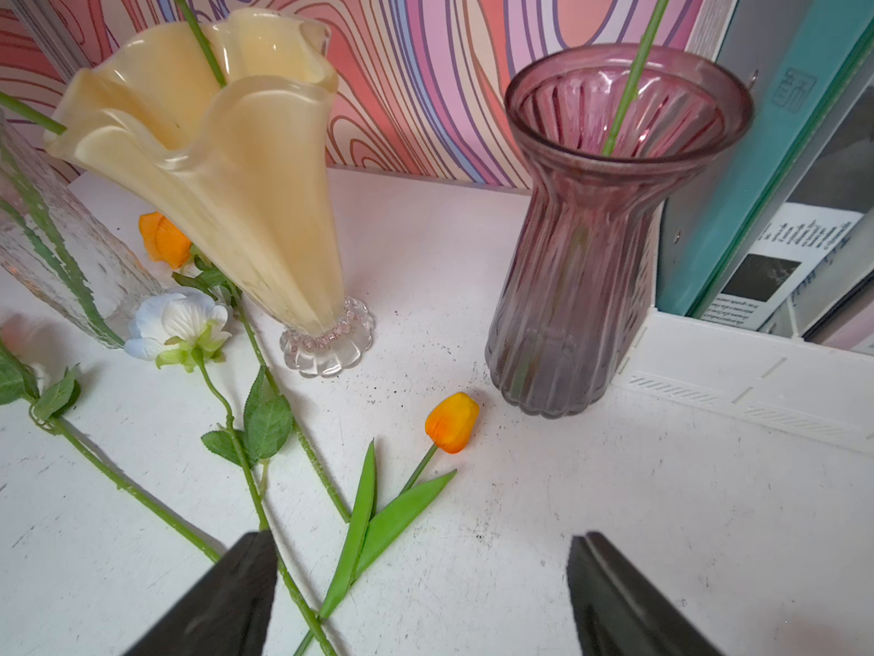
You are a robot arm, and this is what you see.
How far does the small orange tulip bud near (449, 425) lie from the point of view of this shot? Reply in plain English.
It's about 11.4 inches away.
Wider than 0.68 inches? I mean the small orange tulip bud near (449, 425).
Yes.
